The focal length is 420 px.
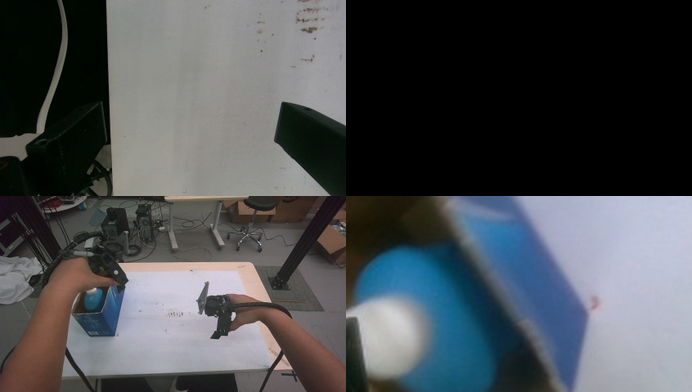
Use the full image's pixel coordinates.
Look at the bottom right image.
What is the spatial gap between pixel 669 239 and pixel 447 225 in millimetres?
179

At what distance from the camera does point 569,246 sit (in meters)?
0.338

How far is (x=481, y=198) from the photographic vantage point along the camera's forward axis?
0.236m

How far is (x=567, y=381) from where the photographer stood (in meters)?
0.200

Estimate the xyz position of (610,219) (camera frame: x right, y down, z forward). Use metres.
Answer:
(0.072, -0.057, 0.328)

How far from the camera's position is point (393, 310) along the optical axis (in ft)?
0.553

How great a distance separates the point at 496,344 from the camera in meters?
0.214

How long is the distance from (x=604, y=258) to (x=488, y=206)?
128 millimetres

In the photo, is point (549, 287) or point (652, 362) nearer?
point (549, 287)

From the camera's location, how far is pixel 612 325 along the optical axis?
13.61 inches

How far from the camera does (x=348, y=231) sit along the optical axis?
0.280 metres

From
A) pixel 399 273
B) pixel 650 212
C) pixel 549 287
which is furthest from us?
pixel 650 212

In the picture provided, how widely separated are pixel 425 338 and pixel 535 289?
80 millimetres

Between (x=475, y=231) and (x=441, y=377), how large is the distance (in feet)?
0.225

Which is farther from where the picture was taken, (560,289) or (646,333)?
(646,333)

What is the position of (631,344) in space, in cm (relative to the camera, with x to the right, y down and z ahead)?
(9.5, 4.3, 34.6)

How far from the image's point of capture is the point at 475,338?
197mm

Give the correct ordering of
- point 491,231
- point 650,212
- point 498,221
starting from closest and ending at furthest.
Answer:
point 491,231, point 498,221, point 650,212

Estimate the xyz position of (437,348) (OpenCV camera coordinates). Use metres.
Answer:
(-0.035, 0.024, 0.182)

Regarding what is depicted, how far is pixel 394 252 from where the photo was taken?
0.198m

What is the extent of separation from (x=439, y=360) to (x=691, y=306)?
0.228 m

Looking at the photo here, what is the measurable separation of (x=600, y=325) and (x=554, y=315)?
117 millimetres

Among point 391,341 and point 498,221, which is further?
point 498,221
